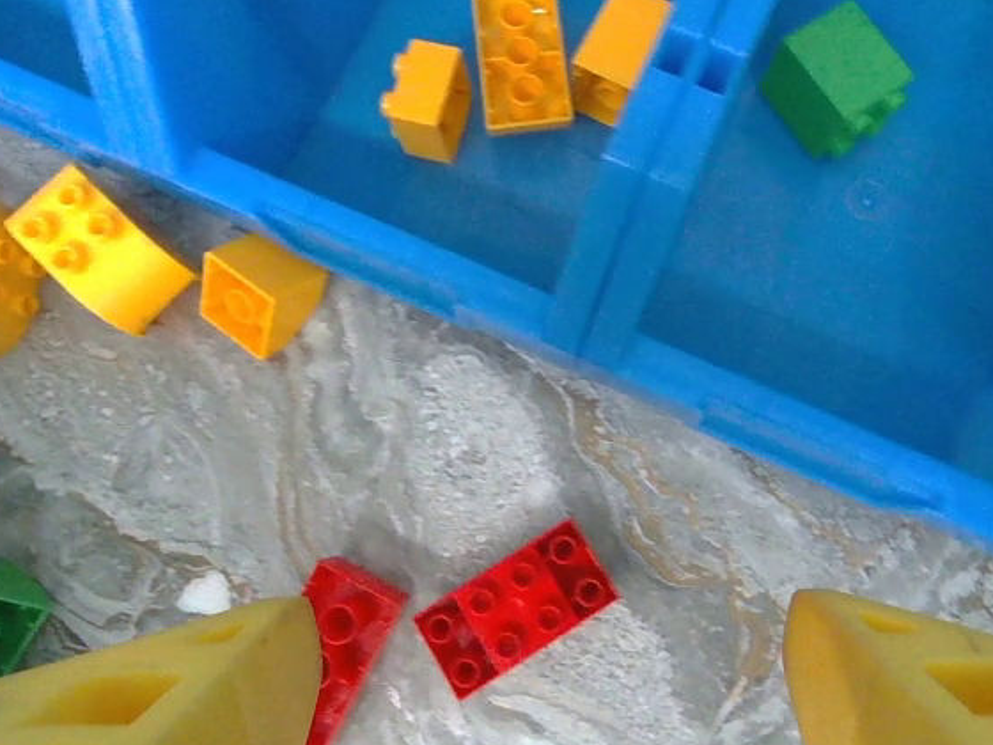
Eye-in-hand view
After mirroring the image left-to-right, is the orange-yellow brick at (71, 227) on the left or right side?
right
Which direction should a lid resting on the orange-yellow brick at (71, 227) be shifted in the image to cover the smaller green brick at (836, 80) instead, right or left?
right
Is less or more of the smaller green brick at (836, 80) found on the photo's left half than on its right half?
less
